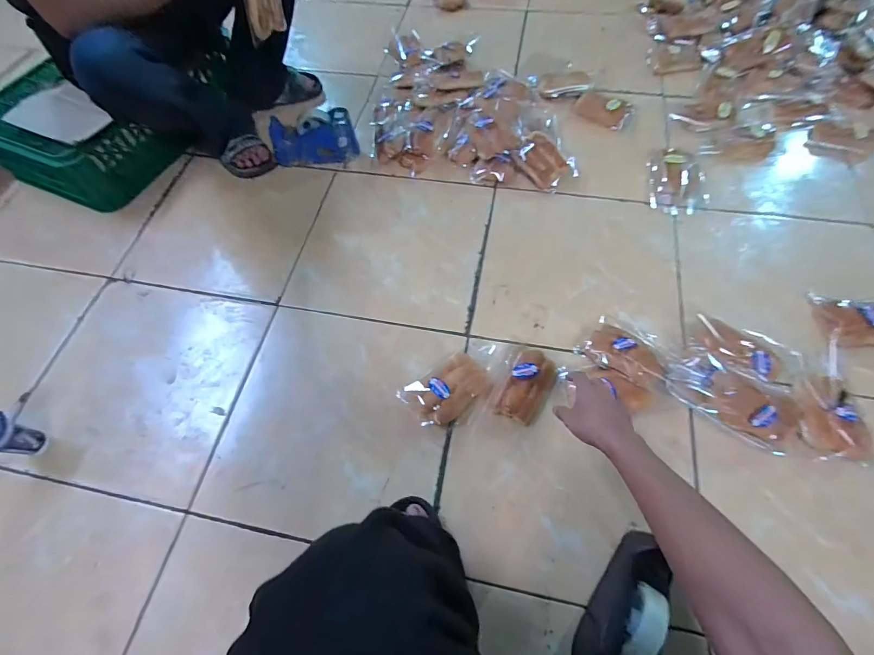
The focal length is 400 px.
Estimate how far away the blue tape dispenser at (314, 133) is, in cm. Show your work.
Edge pixels: (271, 146), (355, 133)
Actual size ≈ 21.2 cm
Size in pixels = √((355 − 271)² + (146 − 133)²) = 85 px
Distance from the camera = focal length × actual size ÷ size in pixels = 400 × 21.2 ÷ 85 = 99.8 cm
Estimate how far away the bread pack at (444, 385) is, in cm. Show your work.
Edge pixels: (417, 411), (485, 368)
Actual size ≈ 14.3 cm
Size in pixels = √((485 − 417)² + (411 − 368)²) = 80 px
Distance from the camera = focal length × actual size ÷ size in pixels = 400 × 14.3 ÷ 80 = 71.5 cm
